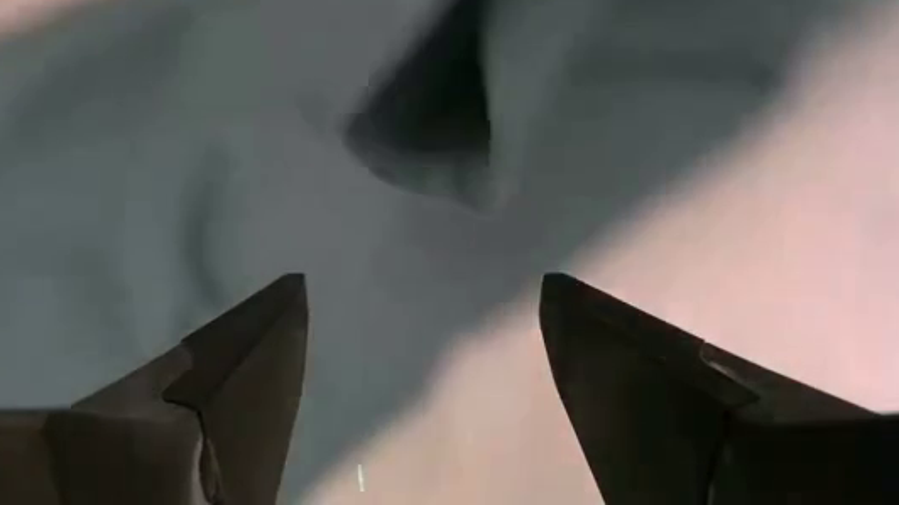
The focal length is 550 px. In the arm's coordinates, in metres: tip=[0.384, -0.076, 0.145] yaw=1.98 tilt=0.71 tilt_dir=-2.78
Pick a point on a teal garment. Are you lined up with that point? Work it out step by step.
Teal garment: pixel (381, 105)
Spot straight below the gripper: (386, 359)
Offset right in the picture ≈ -0.002 m
Offset up in the picture ≈ 0.110 m
Picture right, in the arm's axes = (cos(yaw), sin(yaw)) = (cos(1.98), sin(1.98)) = (-0.398, 0.917)
Picture up, in the arm's axes = (-sin(yaw), cos(yaw)) = (-0.917, -0.398)
Move = offset right × picture right + offset up × picture up = -0.002 × (-0.398, 0.917) + 0.110 × (-0.917, -0.398) = (-0.100, -0.046) m
New position = tip + move = (0.384, -0.076) + (-0.100, -0.046) = (0.284, -0.122) m
Distance to move = √((-0.100)² + (-0.046)²) = 0.110 m
Lined up (within 0.02 m)? 0.110 ≥ 0.02, so no
